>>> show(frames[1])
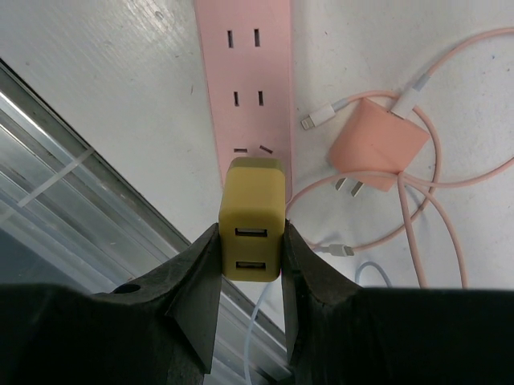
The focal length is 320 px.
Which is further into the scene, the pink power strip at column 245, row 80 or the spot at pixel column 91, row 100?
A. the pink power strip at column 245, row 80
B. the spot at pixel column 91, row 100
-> B. the spot at pixel column 91, row 100
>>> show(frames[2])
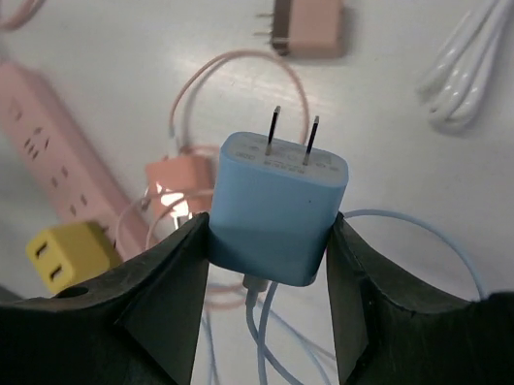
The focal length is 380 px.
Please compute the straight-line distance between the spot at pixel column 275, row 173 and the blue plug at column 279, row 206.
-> 0.4 inches
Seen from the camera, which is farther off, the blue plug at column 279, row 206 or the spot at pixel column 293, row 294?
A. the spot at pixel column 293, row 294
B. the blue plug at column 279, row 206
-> A. the spot at pixel column 293, row 294
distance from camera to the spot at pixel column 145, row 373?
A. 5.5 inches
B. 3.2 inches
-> B. 3.2 inches
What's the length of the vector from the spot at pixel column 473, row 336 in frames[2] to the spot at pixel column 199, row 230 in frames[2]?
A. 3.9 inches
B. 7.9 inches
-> A. 3.9 inches
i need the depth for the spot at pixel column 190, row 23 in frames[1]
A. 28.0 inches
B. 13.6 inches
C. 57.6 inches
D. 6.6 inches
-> D. 6.6 inches
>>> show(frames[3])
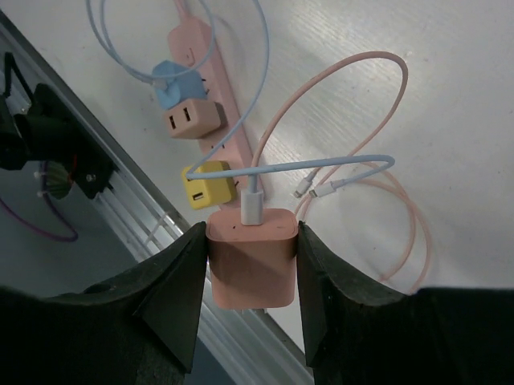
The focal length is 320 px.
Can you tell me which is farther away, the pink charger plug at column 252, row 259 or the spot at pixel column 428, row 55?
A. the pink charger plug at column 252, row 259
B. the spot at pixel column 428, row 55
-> B. the spot at pixel column 428, row 55
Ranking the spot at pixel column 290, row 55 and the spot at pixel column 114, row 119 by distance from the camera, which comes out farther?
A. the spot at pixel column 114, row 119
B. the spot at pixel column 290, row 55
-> A. the spot at pixel column 114, row 119
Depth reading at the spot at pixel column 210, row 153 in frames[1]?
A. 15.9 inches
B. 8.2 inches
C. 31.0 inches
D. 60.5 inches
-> B. 8.2 inches
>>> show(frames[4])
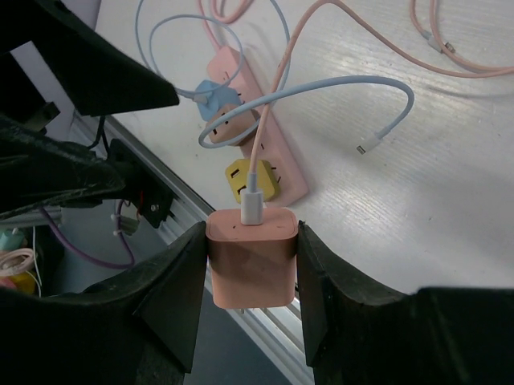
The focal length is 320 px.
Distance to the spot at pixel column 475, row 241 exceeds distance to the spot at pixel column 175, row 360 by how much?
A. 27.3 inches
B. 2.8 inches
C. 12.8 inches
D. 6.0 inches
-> D. 6.0 inches
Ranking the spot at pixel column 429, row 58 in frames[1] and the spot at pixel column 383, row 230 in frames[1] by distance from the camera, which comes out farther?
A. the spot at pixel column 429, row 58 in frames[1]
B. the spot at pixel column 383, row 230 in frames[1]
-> B. the spot at pixel column 383, row 230 in frames[1]
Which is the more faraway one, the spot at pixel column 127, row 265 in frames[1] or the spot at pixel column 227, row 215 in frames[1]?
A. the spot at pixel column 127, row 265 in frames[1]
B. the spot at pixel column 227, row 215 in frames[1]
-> A. the spot at pixel column 127, row 265 in frames[1]
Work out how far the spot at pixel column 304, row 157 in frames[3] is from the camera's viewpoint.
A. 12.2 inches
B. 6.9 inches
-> A. 12.2 inches
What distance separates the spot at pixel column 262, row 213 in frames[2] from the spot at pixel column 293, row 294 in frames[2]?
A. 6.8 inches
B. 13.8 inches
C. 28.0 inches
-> A. 6.8 inches
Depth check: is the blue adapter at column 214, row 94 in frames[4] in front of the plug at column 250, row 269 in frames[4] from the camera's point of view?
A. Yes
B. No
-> B. No
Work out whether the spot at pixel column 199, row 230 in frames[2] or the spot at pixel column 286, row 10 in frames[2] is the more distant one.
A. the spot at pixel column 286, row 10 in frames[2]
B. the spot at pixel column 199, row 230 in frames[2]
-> A. the spot at pixel column 286, row 10 in frames[2]
